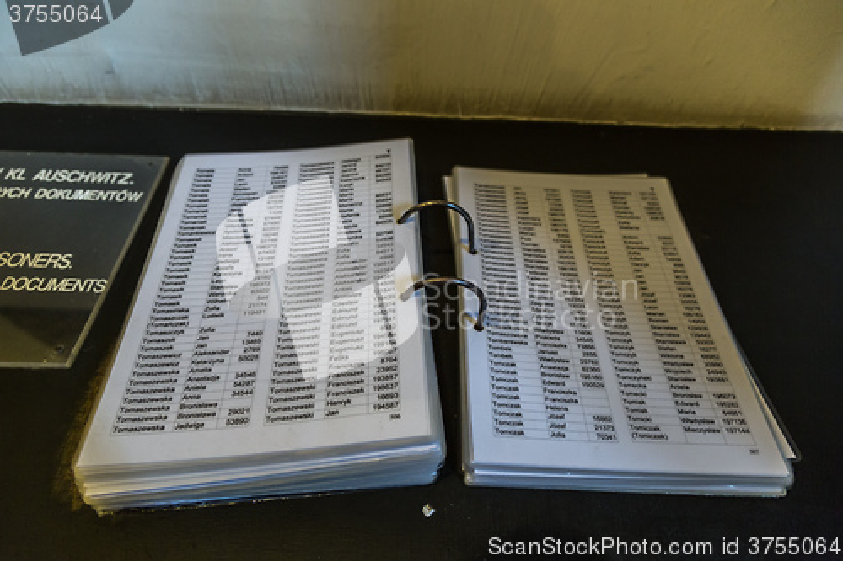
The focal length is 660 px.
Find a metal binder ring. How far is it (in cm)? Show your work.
Position in the image: (449, 206)
Edge pixels: (412, 206), (472, 228)
Size in the image = sqrt((472 - 412)**2 + (228 - 206)**2) = 64 px
Real size ~ 5.1 cm
Depth = focal length * real size / size in the image = 660 * 5.1 / 64 = 52.6 cm
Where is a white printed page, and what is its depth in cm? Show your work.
Position in the image: (273, 312)
Edge pixels: (81, 467), (412, 164)
Size in the image = sqrt((412 - 81)**2 + (467 - 164)**2) = 449 px
Real size ~ 32.2 cm
Depth = focal length * real size / size in the image = 660 * 32.2 / 449 = 47.3 cm
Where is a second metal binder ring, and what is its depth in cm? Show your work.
Position in the image: (461, 283)
Edge pixels: (424, 278), (486, 307)
Size in the image = sqrt((486 - 424)**2 + (307 - 278)**2) = 68 px
Real size ~ 4.8 cm
Depth = focal length * real size / size in the image = 660 * 4.8 / 68 = 46.6 cm
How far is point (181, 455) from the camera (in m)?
0.408
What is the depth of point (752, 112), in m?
0.657
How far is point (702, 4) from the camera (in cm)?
56.9
